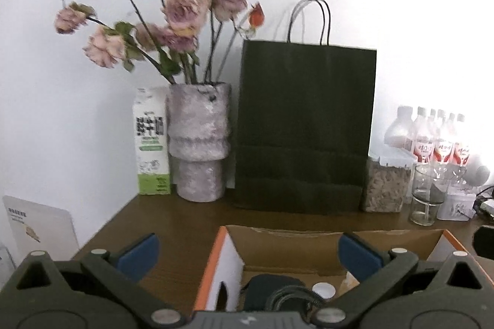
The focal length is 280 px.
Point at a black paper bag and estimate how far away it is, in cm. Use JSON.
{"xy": [304, 97], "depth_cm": 49.6}
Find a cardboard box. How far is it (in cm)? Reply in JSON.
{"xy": [244, 253], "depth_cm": 37.2}
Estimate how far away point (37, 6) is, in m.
0.58
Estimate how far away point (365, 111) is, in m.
0.48
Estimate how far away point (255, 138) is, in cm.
52.8
